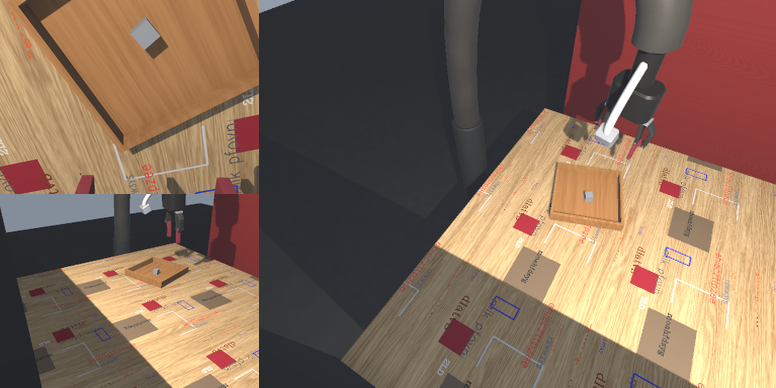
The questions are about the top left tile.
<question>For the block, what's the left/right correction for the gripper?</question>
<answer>Just about 0.4 centimetres left.</answer>
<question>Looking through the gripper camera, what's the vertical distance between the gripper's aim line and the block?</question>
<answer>7.1 centimetres up in the tool frame.</answer>
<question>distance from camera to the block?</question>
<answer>The camera is 20.2 centimetres from the block.</answer>
